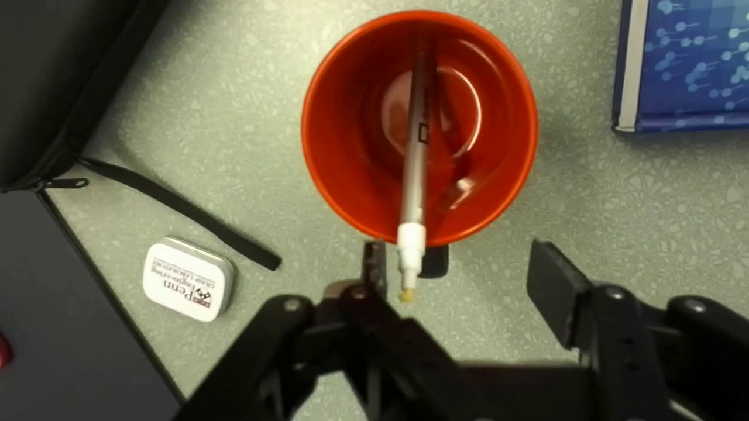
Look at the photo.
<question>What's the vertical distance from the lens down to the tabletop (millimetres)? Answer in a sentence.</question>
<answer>The camera is at 245 millimeters.</answer>
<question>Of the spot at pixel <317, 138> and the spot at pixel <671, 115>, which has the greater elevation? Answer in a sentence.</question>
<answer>The spot at pixel <317, 138> is higher.</answer>
